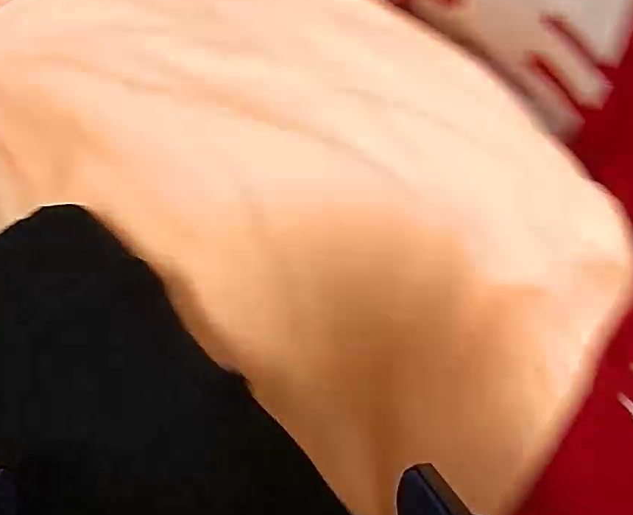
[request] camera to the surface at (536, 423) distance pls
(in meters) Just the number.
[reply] 0.173
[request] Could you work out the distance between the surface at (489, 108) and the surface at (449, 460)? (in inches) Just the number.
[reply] 9.2
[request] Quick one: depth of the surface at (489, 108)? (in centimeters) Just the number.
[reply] 28.8
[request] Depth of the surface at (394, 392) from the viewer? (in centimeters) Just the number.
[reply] 16.8
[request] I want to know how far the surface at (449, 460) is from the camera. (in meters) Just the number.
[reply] 0.155
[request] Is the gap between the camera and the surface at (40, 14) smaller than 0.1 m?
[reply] No
